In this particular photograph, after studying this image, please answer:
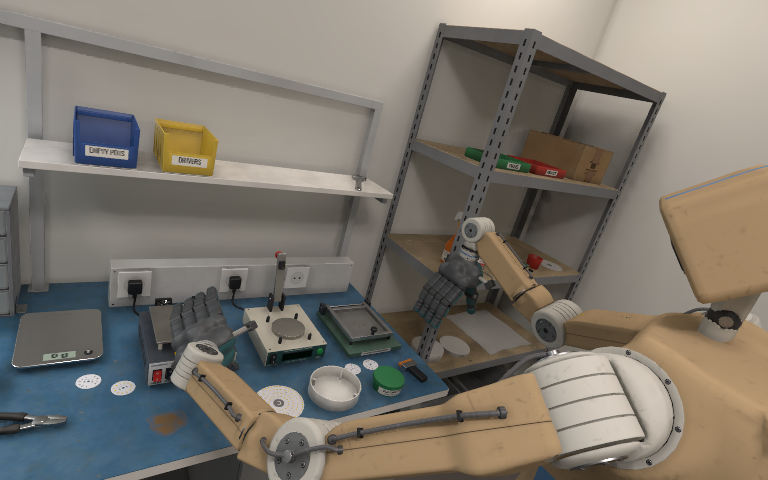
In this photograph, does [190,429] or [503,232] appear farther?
[503,232]

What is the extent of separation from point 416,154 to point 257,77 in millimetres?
735

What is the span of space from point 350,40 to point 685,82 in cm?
143.6

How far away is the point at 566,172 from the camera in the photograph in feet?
5.942

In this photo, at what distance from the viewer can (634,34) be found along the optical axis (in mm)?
1979

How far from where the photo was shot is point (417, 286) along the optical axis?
214.8cm

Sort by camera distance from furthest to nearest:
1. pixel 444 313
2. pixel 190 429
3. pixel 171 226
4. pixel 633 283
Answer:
1. pixel 633 283
2. pixel 171 226
3. pixel 444 313
4. pixel 190 429

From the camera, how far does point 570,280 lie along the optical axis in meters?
2.018

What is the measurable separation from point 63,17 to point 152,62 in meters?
0.205

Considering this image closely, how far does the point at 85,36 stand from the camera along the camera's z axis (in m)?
1.043

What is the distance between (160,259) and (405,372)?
81.7cm

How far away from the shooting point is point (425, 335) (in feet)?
5.358

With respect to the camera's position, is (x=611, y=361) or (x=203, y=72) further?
(x=203, y=72)

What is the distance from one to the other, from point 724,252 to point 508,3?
1.585 metres

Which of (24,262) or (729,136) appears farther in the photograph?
(729,136)

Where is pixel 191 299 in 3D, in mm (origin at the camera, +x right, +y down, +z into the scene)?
(-468, 145, 1039)

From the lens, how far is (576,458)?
16.06 inches

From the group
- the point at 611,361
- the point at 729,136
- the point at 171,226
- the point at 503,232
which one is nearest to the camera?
the point at 611,361

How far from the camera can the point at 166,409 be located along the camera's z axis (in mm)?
954

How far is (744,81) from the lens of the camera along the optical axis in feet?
5.407

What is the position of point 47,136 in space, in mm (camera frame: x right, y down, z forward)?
(-886, -272, 1126)

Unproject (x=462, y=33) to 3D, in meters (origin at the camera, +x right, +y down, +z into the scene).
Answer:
(0.275, -0.723, 1.497)

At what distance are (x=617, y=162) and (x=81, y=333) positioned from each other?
2189 millimetres
